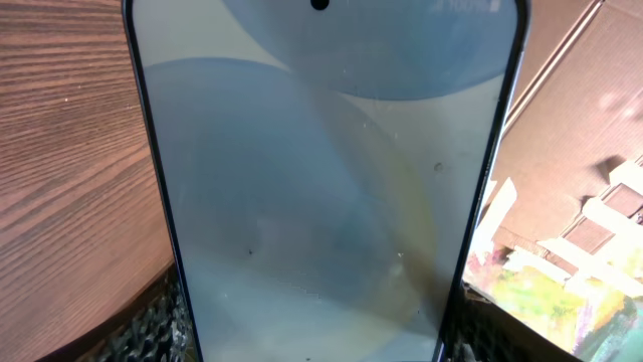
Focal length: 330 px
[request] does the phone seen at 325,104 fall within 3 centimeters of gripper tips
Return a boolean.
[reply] False
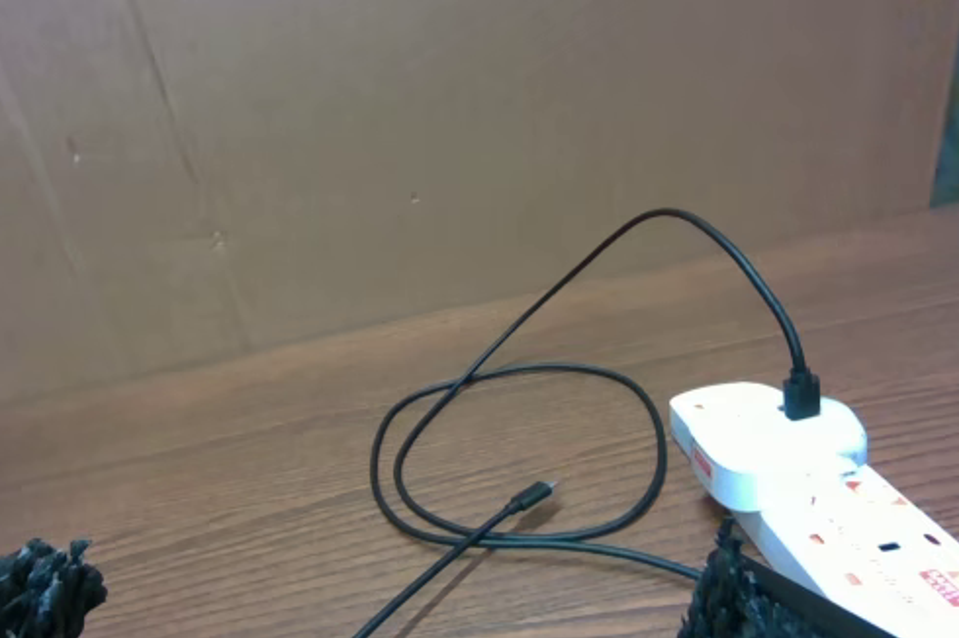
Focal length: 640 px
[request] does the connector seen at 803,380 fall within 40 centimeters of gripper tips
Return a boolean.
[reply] True
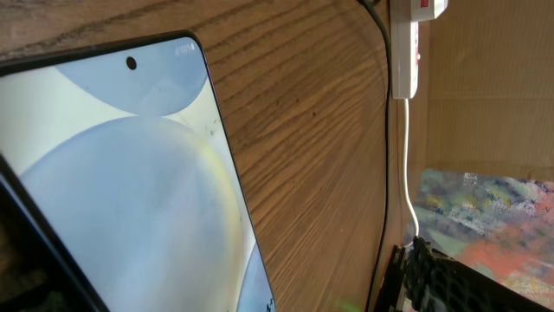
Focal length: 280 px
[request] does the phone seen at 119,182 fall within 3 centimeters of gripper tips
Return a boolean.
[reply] False
